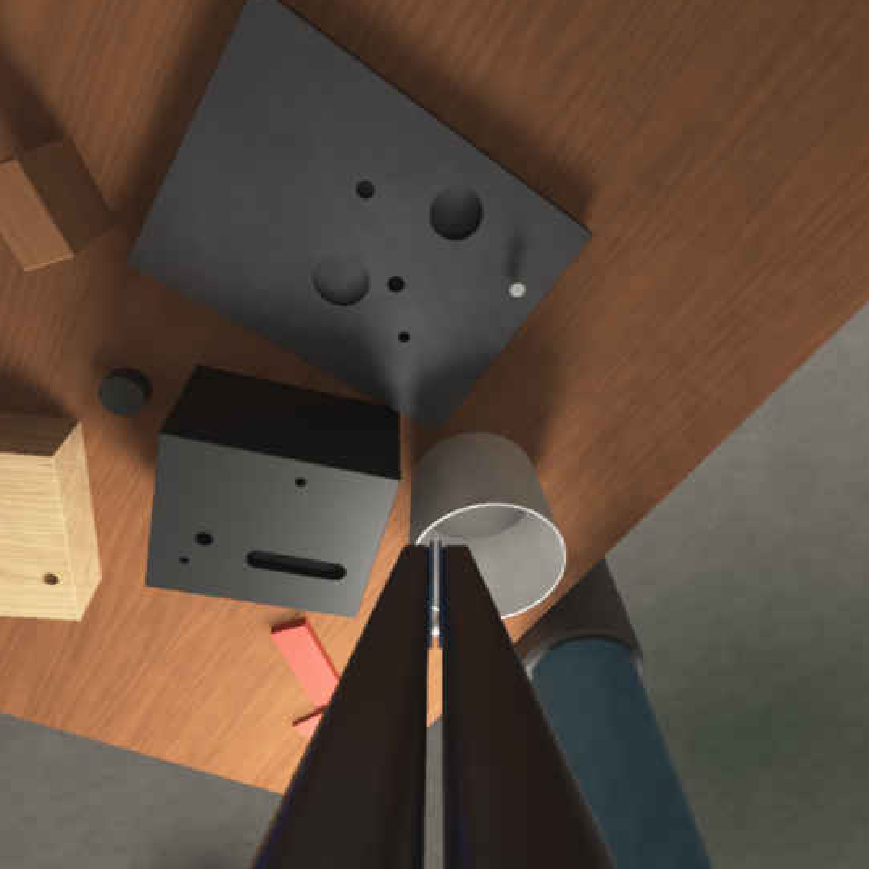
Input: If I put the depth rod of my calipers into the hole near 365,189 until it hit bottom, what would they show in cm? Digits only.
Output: 1.0
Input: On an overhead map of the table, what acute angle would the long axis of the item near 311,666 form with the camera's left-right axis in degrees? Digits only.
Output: 74
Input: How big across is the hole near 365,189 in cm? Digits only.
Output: 0.8
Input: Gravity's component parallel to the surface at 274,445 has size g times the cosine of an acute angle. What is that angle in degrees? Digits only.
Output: 0
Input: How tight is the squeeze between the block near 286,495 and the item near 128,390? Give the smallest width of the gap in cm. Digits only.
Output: 2.1
